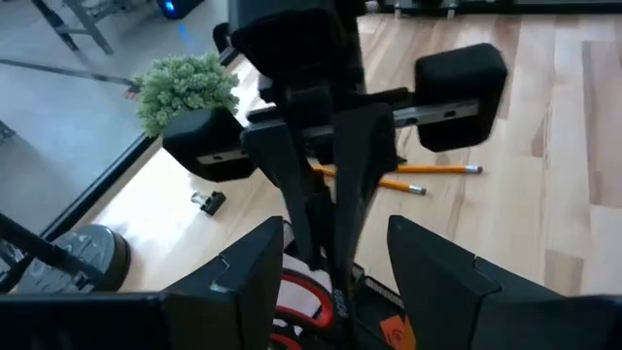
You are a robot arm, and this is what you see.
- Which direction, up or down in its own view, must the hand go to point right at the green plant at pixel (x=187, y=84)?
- Seen from the hand camera, aiming at the green plant at pixel (x=187, y=84) calls for a shift up.
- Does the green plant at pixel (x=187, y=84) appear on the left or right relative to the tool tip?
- To line up with the green plant at pixel (x=187, y=84), the gripper must shift left.
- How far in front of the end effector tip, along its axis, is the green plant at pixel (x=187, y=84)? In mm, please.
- For the fingertips to be even with the green plant at pixel (x=187, y=84), the arm must advance 342 millimetres.
